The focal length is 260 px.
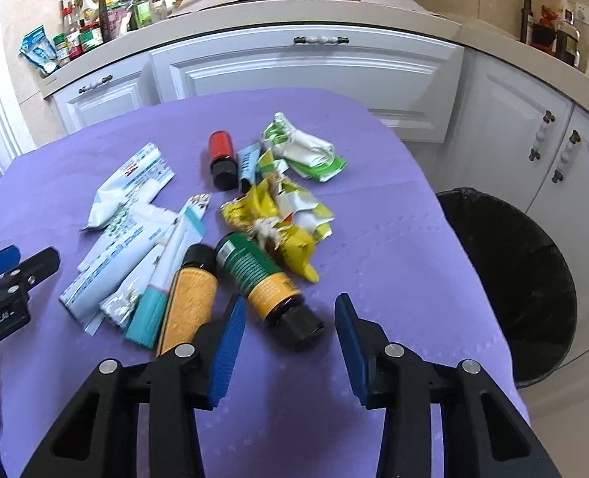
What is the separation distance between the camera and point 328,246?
0.517 feet

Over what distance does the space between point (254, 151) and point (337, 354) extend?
17.8 cm

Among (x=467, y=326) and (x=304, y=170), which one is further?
(x=304, y=170)

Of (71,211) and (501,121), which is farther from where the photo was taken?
(501,121)

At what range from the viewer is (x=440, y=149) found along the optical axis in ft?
2.35

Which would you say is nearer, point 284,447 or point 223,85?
point 284,447

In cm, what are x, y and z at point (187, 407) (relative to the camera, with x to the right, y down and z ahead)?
(-2.9, 4.5, 5.6)

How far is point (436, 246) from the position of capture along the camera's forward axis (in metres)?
0.15

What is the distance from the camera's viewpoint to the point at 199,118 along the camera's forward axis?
0.31 metres

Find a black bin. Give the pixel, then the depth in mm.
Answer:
(516, 268), 292 mm

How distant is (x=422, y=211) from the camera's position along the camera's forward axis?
0.565 ft

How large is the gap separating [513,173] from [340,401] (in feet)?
2.06

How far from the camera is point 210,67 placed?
1.575 feet

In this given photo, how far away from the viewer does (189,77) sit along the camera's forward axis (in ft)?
1.61

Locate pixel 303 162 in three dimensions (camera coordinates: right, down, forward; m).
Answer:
(0.007, -0.058, 0.196)

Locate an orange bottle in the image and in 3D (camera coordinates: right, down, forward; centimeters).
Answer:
(191, 297), at (-4.8, 2.8, 11.6)

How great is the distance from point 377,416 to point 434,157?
847 mm

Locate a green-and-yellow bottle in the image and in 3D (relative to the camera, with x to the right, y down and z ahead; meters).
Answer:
[264, 281], at (-0.014, 0.019, 0.121)

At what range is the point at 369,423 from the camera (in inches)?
3.58

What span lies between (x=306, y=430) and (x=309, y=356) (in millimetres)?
36
